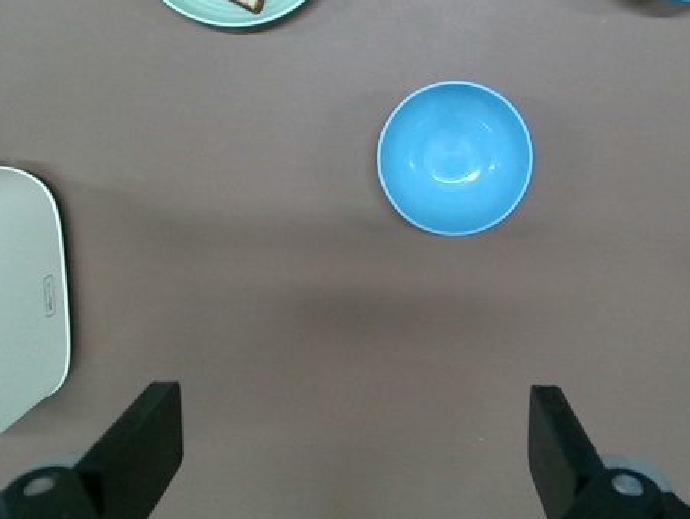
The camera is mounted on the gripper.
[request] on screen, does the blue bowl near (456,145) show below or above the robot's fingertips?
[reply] Above.
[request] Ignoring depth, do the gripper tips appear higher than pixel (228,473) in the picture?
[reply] Yes.
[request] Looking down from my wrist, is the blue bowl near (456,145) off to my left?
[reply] No.
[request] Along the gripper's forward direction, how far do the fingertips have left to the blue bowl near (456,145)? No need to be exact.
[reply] 15in.
